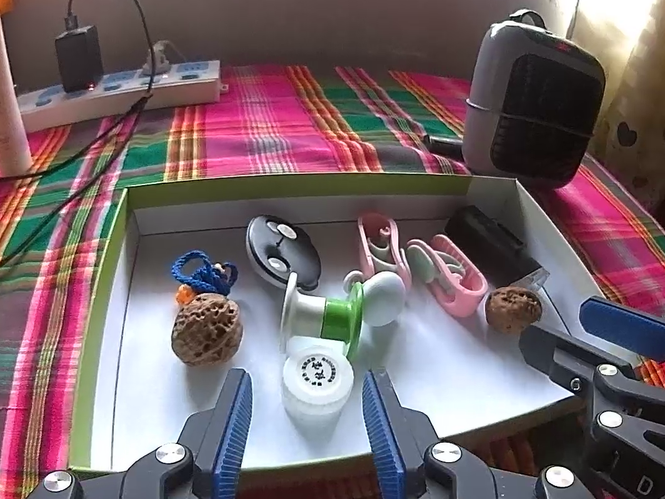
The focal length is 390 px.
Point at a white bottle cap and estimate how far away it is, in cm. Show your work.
Location: (318, 376)
Endpoints: (282, 380), (353, 380)
Size in pixels = 353 - 282 = 71 px
Physical size: about 2.6 cm
Distance = focal length * physical size / size in pixels = 390 * 2.6 / 71 = 14.3 cm
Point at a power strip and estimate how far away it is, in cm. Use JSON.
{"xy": [189, 83], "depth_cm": 32.6}
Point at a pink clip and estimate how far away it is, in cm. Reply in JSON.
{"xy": [460, 292], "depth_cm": 17.7}
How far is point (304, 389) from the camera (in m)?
0.137
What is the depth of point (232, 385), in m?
0.108
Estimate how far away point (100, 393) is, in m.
0.129
